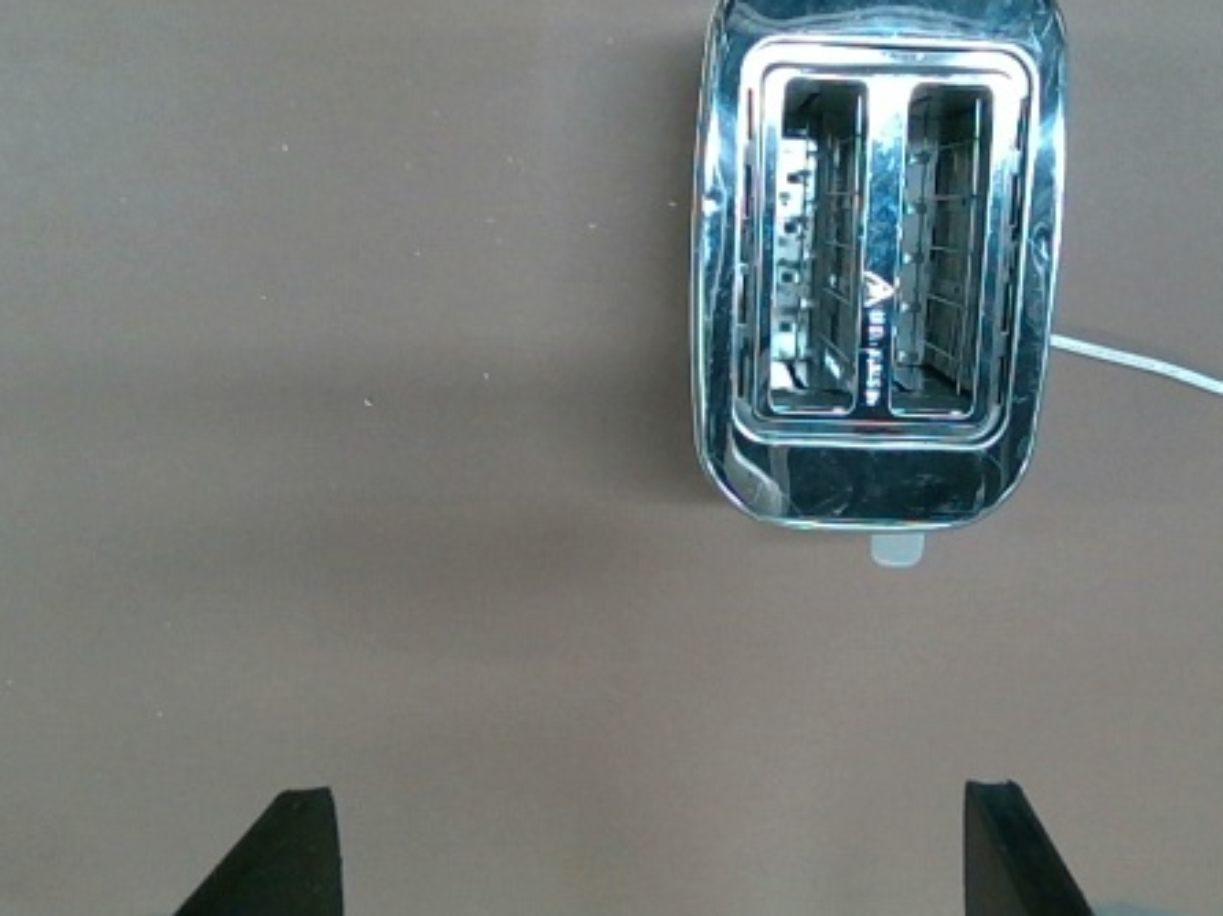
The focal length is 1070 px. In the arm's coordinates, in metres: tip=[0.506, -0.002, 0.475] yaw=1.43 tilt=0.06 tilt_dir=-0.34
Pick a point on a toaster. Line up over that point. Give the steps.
Toaster: at (878, 278)
Where the gripper would land: (699, 432)
Error right in the picture ≈ 0.077 m
Error up in the picture ≈ 0.067 m
Picture right, in the arm's axes = (cos(yaw), sin(yaw)) = (cos(1.43), sin(1.43)) = (0.140, 0.990)
Picture up, in the arm's axes = (-sin(yaw), cos(yaw)) = (-0.990, 0.140)
Move = error right × picture right + error up × picture up = 0.077 × (0.140, 0.990) + 0.067 × (-0.990, 0.140) = (-0.056, 0.086) m
Goal = tip + move = (0.506, -0.002) + (-0.056, 0.086) = (0.450, 0.084) m
Distance to move = √((-0.056)² + 0.086²) = 0.103 m
Lined up already (within 0.02 m)? 0.103 ≥ 0.02, so no
